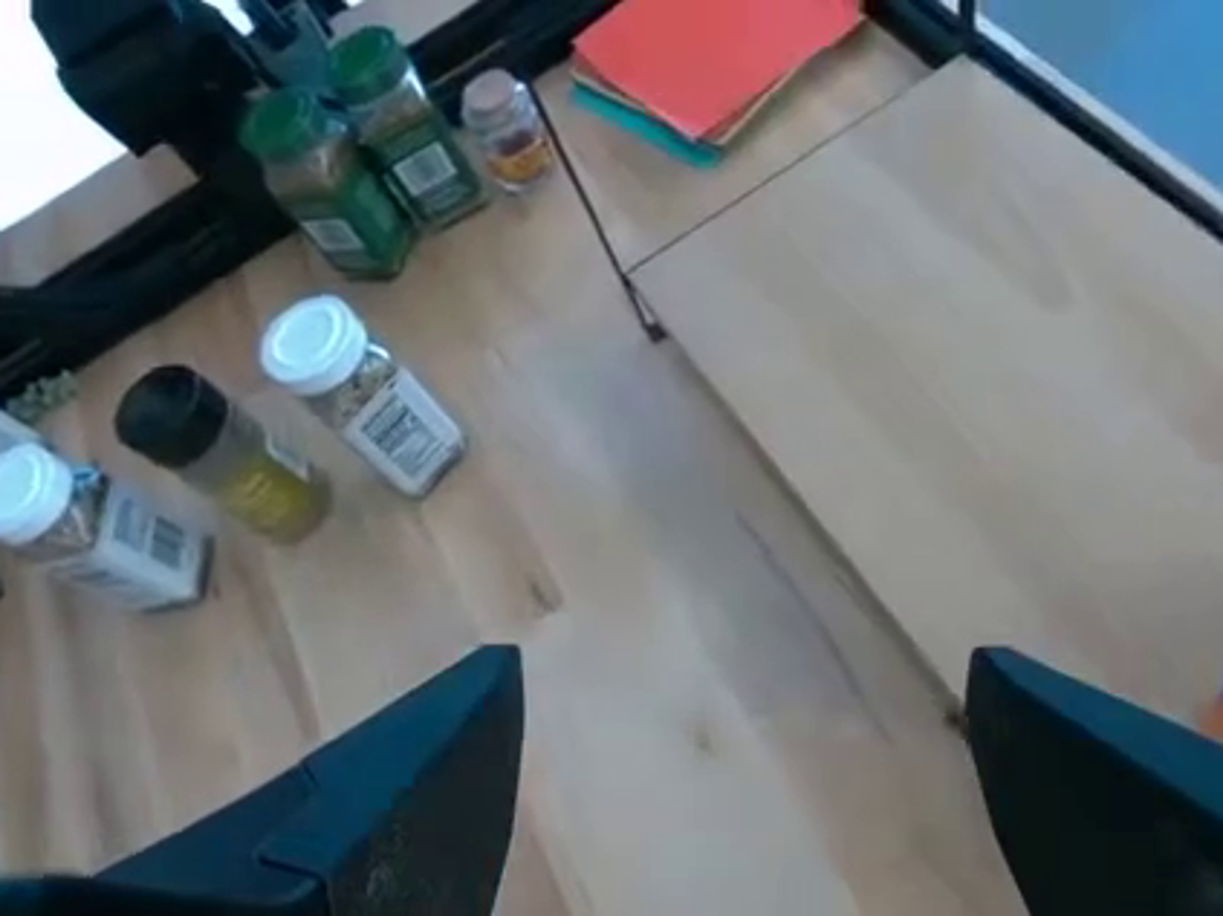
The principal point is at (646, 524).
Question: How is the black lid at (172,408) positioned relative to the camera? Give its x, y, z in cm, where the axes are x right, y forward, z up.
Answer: (-21.2, 40.1, 4.9)

